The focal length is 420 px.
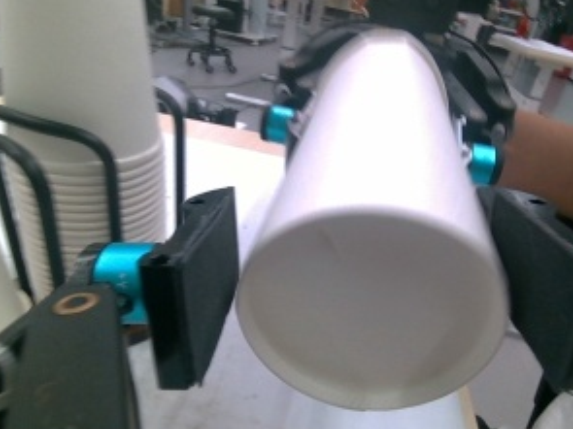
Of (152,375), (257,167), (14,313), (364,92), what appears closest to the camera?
(364,92)

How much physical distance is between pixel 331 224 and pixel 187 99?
2078 mm

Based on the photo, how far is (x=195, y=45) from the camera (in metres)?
3.55

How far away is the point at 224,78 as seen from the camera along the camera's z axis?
10.242ft

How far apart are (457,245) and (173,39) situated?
397.9cm

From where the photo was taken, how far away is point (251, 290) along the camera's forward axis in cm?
8.5

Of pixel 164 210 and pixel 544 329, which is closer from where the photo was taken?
pixel 544 329

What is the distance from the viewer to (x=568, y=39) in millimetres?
3917

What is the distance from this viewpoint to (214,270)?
0.289 ft

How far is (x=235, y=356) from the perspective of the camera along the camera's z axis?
258 mm

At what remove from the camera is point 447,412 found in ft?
0.79

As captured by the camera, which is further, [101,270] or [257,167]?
[257,167]

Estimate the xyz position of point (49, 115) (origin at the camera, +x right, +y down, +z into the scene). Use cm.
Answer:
(-10.2, -4.3, 19.2)

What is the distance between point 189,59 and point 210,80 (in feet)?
1.72

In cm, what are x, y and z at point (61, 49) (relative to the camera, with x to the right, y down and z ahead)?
(-9.3, -6.9, 18.3)

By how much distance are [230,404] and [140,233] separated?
0.10 metres

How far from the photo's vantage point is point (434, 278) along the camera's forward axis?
0.08 m

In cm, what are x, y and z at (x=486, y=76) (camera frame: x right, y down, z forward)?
(9.6, -6.6, 19.3)

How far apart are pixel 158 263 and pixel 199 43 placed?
12.547 feet

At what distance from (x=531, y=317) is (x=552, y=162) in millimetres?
282

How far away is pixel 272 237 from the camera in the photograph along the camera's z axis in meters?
0.08

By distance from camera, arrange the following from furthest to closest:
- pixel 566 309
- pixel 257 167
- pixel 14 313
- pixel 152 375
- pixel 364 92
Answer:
pixel 257 167
pixel 152 375
pixel 14 313
pixel 364 92
pixel 566 309
